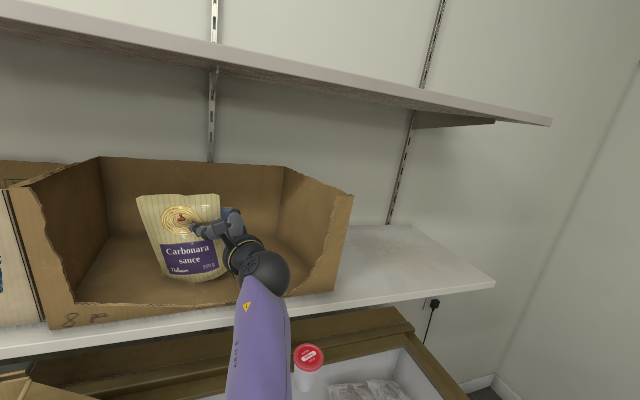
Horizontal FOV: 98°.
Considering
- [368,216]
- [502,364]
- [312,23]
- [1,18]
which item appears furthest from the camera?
[502,364]

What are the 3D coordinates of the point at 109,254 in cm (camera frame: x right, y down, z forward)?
(-43.9, 11.4, 58.5)

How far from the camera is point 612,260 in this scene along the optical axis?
127.0 cm

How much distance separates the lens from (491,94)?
981 millimetres

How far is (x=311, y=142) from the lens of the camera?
80.7 centimetres

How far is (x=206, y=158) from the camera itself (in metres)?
0.721

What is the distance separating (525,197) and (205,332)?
4.605ft

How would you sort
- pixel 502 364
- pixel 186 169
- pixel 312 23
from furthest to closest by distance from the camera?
1. pixel 502 364
2. pixel 312 23
3. pixel 186 169

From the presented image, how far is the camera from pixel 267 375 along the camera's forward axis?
276 mm

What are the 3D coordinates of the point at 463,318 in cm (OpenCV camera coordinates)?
(72.6, 60.0, 142.0)

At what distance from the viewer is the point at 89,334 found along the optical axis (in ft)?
1.333

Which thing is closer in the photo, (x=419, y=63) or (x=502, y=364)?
(x=419, y=63)

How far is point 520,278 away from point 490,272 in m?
0.268

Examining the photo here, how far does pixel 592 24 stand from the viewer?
103.6 cm

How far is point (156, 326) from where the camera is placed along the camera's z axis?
0.437 metres

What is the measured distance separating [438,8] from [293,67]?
2.166 ft

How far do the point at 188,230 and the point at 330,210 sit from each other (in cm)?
27.3

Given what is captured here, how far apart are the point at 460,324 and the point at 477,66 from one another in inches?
47.39

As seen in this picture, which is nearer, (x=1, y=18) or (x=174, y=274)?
(x=1, y=18)

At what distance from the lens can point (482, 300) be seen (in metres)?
1.425

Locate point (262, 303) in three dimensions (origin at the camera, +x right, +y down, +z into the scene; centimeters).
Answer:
(-6.7, 12.1, 32.8)

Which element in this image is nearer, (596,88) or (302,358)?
(302,358)

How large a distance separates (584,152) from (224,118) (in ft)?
5.168
